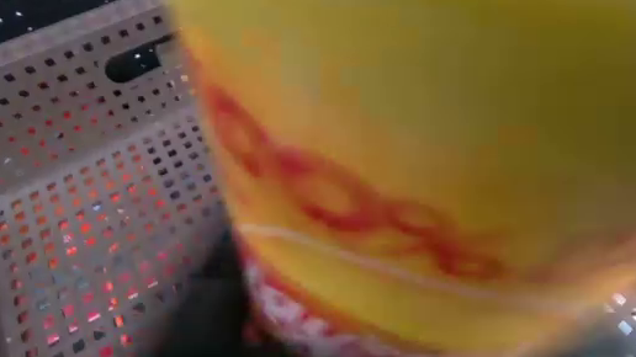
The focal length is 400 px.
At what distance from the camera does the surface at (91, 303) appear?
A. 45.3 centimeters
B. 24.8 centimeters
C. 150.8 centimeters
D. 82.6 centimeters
B. 24.8 centimeters
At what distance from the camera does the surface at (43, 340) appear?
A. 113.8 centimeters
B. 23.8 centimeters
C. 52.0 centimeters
B. 23.8 centimeters
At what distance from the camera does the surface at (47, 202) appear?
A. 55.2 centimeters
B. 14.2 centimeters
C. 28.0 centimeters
C. 28.0 centimeters
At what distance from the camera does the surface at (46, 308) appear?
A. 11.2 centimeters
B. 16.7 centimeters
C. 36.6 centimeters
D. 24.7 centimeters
D. 24.7 centimeters
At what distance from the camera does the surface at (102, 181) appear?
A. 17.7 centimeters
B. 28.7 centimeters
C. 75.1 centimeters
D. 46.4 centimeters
B. 28.7 centimeters
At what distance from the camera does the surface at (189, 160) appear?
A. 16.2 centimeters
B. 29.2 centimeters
B. 29.2 centimeters
